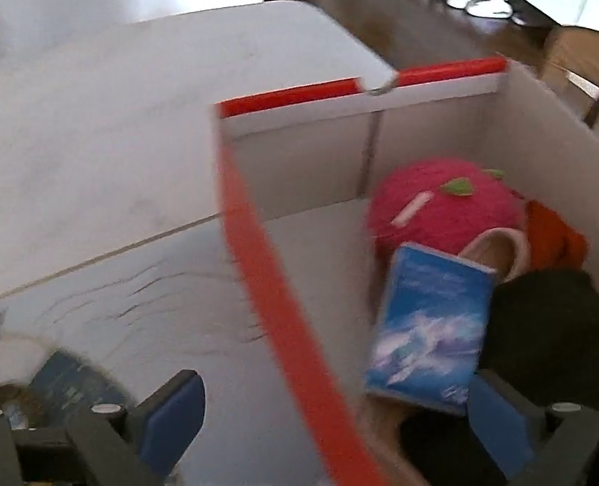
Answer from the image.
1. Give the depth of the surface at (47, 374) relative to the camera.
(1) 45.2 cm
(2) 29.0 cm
2
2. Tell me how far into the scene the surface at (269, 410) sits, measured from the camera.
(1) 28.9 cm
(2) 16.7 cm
1
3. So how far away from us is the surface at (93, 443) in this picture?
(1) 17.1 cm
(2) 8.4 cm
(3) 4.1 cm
2
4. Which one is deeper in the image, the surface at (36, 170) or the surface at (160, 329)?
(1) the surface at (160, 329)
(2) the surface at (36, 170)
2
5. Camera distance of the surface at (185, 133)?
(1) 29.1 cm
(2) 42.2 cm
2
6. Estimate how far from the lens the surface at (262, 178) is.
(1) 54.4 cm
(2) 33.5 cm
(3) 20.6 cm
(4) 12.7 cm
2
